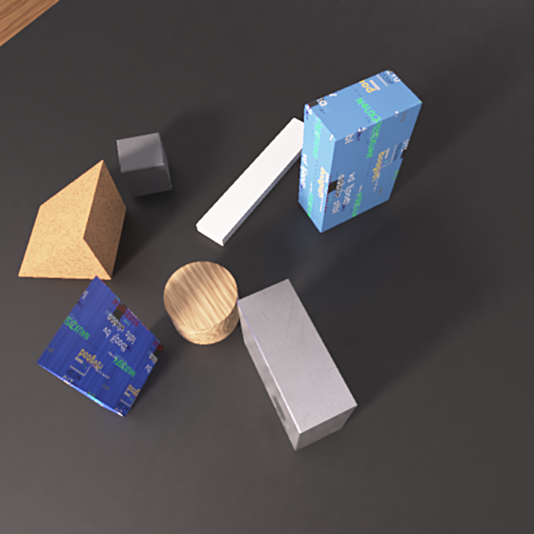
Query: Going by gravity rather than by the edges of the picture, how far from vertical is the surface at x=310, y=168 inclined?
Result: 0°
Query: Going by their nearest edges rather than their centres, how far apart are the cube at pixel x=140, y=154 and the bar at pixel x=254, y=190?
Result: 36 mm
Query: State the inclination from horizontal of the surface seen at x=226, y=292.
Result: 0°
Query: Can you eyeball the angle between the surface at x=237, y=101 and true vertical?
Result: 90°
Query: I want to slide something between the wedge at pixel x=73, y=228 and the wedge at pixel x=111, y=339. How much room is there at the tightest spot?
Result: 46 mm
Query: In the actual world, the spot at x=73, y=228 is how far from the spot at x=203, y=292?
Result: 84 mm
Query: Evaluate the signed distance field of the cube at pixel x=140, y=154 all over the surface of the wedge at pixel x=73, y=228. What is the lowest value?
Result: 9 mm
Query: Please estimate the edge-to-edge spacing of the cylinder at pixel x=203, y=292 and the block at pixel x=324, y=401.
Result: 10 mm
